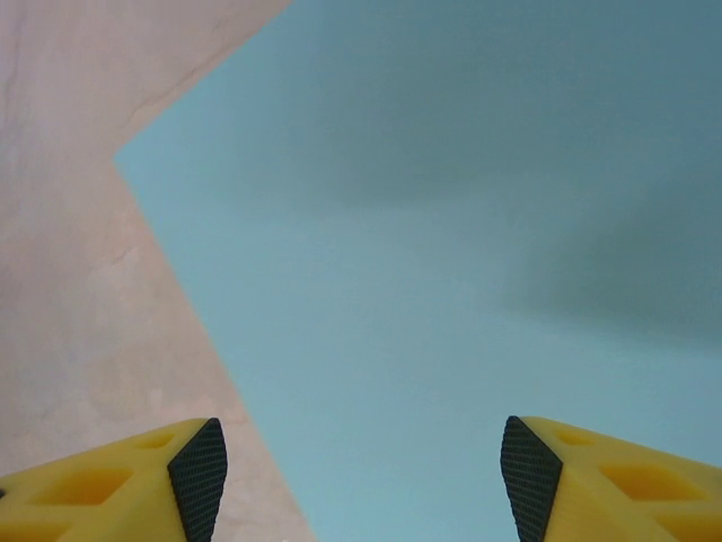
point (612,60) depth value = 9.1 centimeters
point (341,47) z distance from camera = 11.4 centimeters
depth to point (225,72) = 13.1 centimeters
camera depth of point (322,54) = 11.7 centimeters
camera depth of point (653,147) = 9.3 centimeters
point (421,169) z distance from camera = 11.6 centimeters
point (252,228) range from camera = 14.6 centimeters
